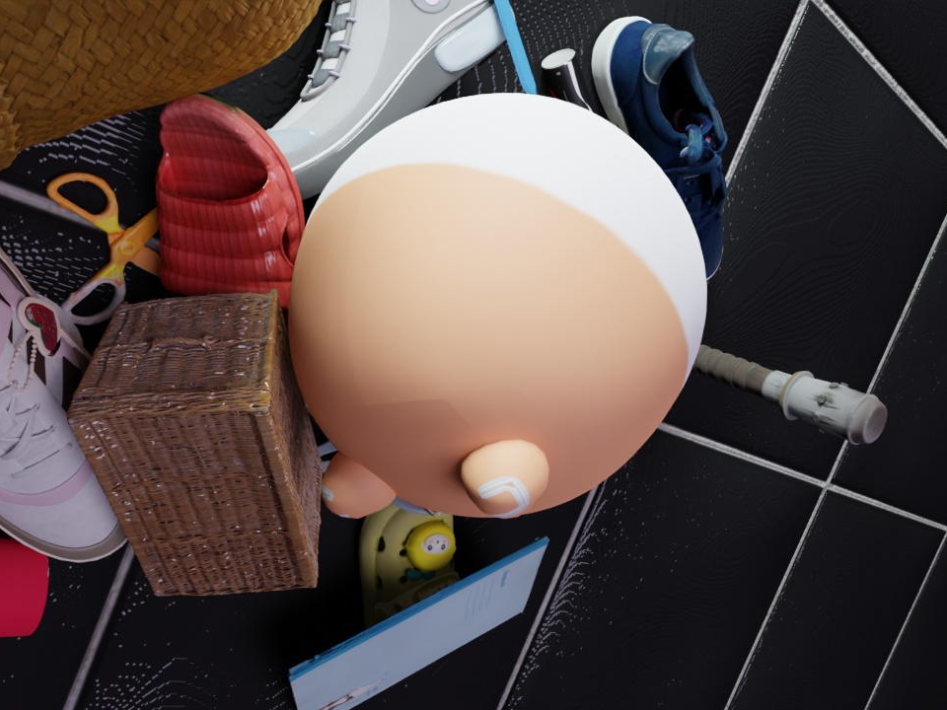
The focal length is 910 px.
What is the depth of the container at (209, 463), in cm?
59.8
